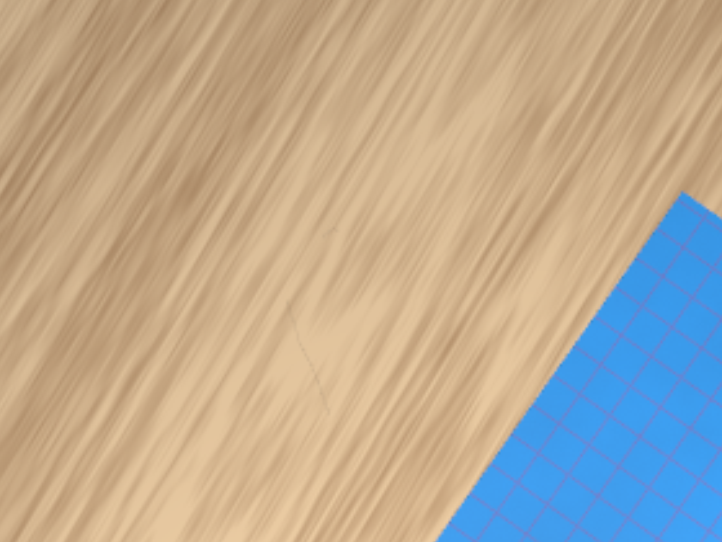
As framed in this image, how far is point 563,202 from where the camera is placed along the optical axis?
347 mm

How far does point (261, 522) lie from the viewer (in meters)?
0.335

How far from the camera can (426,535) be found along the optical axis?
0.342 meters

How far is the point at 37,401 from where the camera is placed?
32.6 centimetres

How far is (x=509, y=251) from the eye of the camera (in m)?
0.345

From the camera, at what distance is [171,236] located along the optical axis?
1.087 feet

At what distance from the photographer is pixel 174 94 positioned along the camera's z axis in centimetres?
33.1
